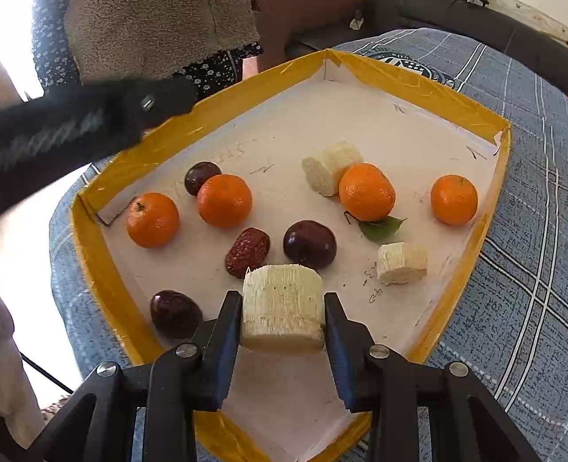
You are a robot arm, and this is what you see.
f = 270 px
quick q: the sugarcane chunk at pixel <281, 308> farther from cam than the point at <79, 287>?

no

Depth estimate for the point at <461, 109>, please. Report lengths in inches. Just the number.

8.1

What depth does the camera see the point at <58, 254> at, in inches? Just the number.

6.7

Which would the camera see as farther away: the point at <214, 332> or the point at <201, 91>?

point at <201, 91>

